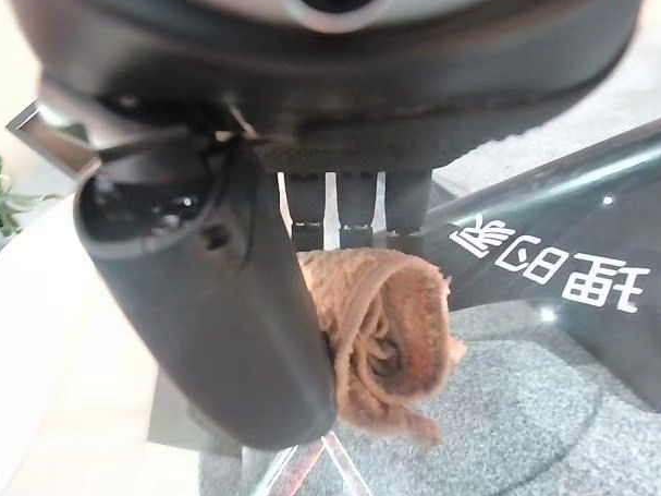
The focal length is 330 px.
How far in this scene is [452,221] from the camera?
195 millimetres

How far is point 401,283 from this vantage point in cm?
9.5

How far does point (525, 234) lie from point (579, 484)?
0.357 meters

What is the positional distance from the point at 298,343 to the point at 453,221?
15.9 centimetres

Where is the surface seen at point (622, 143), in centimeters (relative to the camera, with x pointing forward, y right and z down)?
(18.6, 16.1, -5.8)

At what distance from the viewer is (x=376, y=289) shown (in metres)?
0.083

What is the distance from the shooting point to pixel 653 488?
31.4cm

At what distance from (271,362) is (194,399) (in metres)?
0.018

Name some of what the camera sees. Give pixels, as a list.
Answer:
- cloth (386,330)

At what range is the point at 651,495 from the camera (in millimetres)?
312

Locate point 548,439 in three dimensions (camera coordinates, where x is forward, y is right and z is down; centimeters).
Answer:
(38.0, 25.7, 22.6)

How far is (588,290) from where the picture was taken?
0.461 feet

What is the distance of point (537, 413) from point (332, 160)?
1.555 feet

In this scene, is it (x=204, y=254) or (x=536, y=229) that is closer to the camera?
(x=204, y=254)

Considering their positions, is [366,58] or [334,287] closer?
[366,58]

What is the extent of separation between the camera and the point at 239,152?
54 millimetres

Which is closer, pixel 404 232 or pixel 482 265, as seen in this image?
pixel 404 232

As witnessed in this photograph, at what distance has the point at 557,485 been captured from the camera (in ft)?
1.152
